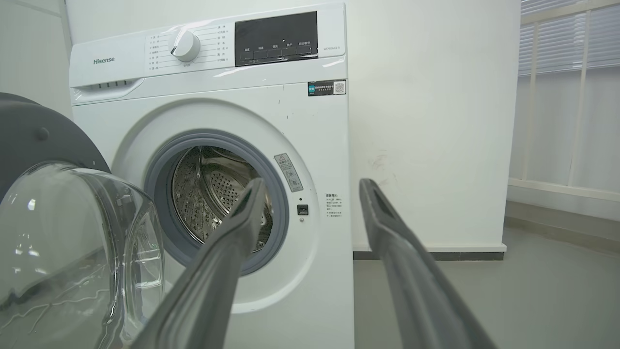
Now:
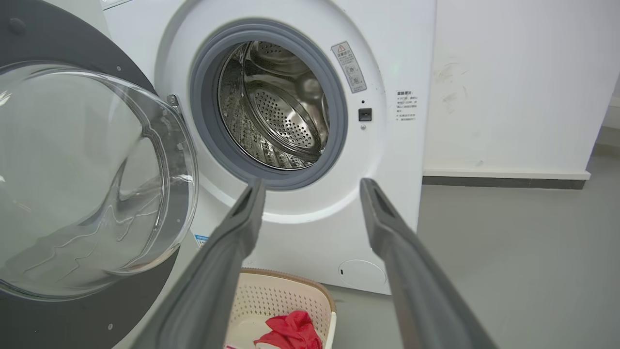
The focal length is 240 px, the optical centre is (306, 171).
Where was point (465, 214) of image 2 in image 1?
hidden
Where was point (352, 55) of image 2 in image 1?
[290, 164]
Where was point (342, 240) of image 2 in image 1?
[286, 326]
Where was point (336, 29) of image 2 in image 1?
[278, 144]
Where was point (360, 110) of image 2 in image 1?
[299, 206]
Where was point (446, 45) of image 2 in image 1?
[377, 141]
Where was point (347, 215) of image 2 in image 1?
[290, 301]
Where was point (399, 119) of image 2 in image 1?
[329, 216]
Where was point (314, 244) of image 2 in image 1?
[258, 333]
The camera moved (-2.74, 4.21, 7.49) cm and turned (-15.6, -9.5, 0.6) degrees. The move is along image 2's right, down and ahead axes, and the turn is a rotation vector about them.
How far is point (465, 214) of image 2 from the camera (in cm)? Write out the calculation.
Match in image 1: hidden, so can't triangulate
Depth by eye ≈ 85.8 cm
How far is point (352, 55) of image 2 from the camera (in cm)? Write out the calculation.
Match in image 1: (290, 164)
Lens distortion: small
With the camera's turn undone = (290, 164) rotated by (15.6, 9.5, -0.6) degrees = (330, 96)
Disparity in y = 96 − 55 = 41 px
Pixels from centre = 96 − 171 = -75 px
Depth = (focal length × move down − pixels from centre × move ahead) / disparity = (240 × 4.21 − (-75) × 7.49) / 41 = (1010.4 − (-561.75)) / 41 = 1572.15 / 41 = 38.3 cm
